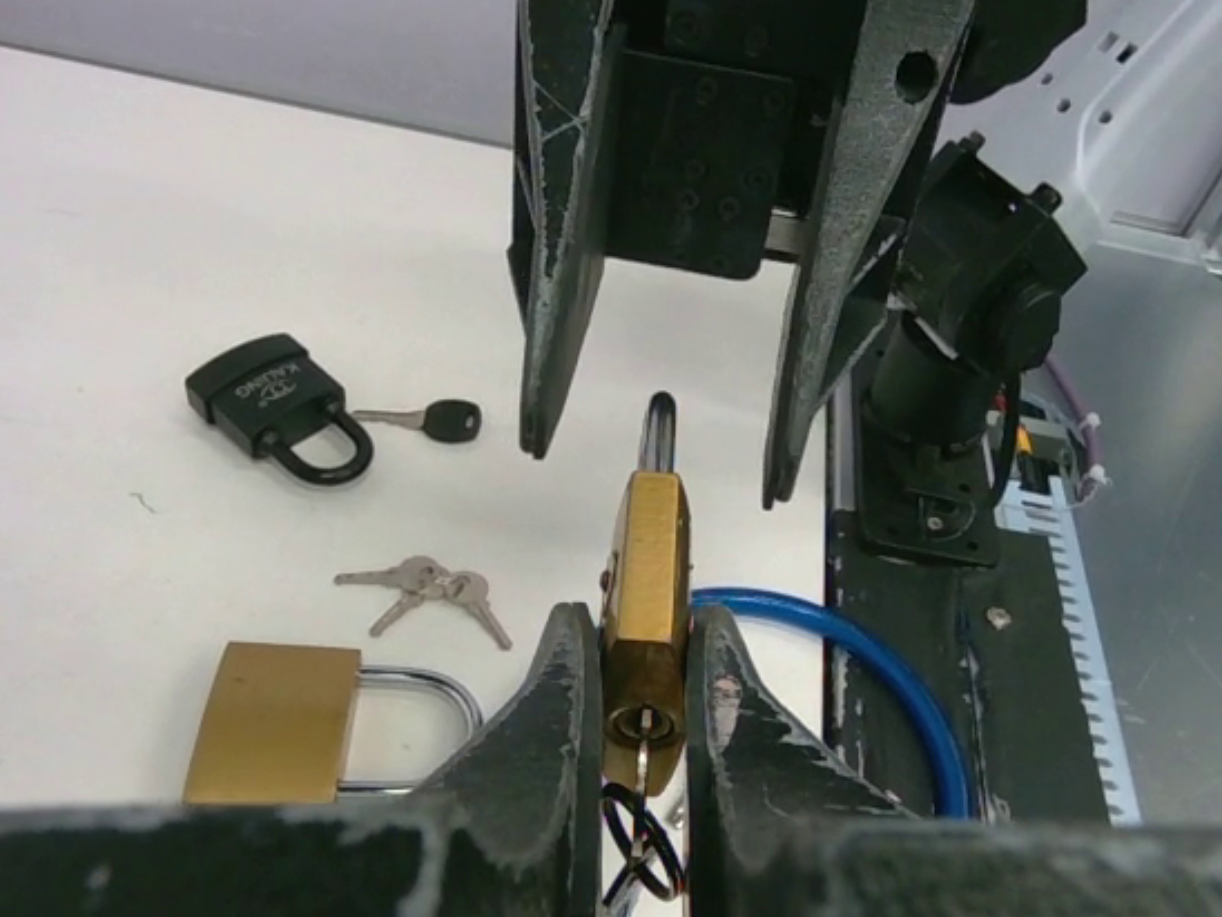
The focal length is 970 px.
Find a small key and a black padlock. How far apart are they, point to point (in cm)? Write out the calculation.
Small key: at (449, 420), depth ≈ 47.8 cm
Black padlock: at (264, 393), depth ≈ 44.1 cm
Difference across the image ≈ 7.8 cm
Depth difference = 47.8 - 44.1 = 3.7 cm
Distance = sqrt(difference across the image^2 + depth difference^2) = sqrt(7.8^2 + 3.7^2) = 8.6 cm
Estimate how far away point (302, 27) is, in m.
0.713
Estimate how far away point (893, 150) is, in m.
0.175
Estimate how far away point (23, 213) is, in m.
0.544
